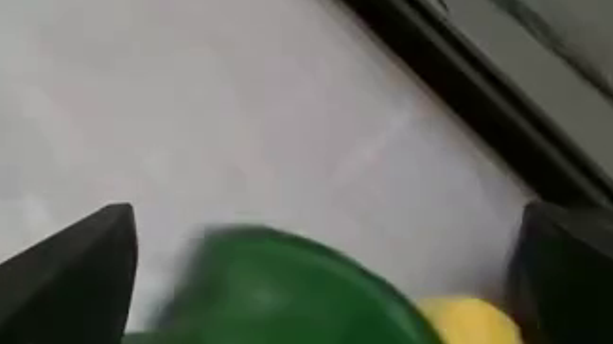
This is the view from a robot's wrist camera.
Query: I want to know how far the green pepper at (303, 341) is from the camera. In meters, please.
Result: 0.140
Query: I want to know how far the surface at (360, 186) is from the camera. In meters, please.
Result: 0.251
Query: Need to know if the surface at (50, 144) is further from the camera than the surface at (186, 2). Yes or no?
Result: no
Query: Is the surface at (477, 216) less than 0.14 m away from where the picture was taken? Yes or no?
Result: no
